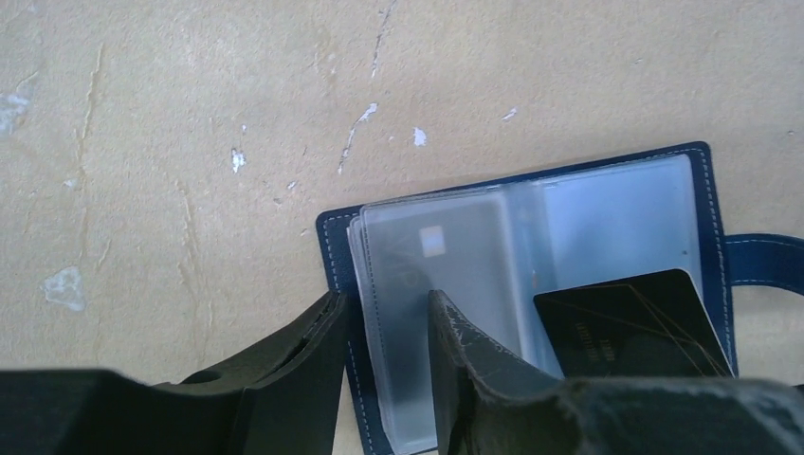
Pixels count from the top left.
**How far does the hand have to reach forward to get level with the card holder @ x=612, y=248, in centimeters? Digits only.**
2

**from the fingertips, is the black VIP card under 16 cm away**
Yes

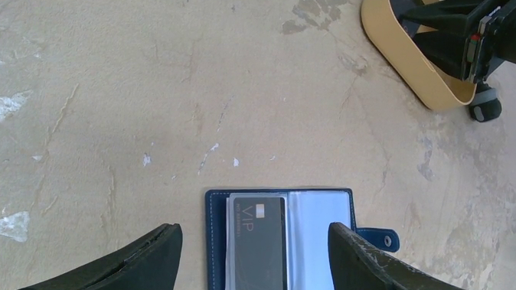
**How far does the hand have to reach forward to get level with the tan tray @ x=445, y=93, in centimeters? Digits only.**
26

**from the fingertips, is the card holder @ x=318, y=206 under 10 cm away**
No

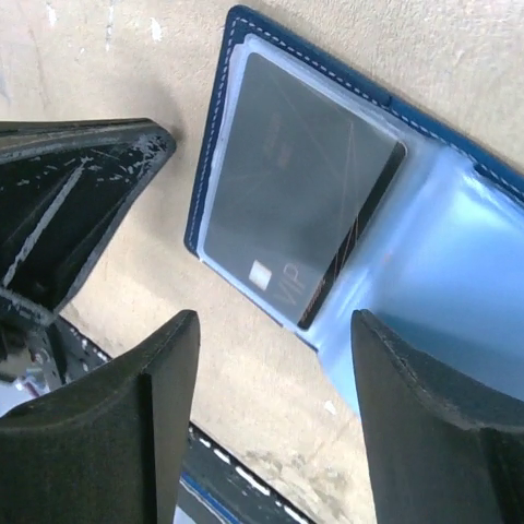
**How far does the hand have to reach forward to get level with the dark VIP card, in centimeters? Digits only.**
3

**from the fingertips, is the card holder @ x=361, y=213 under 2 cm away**
No

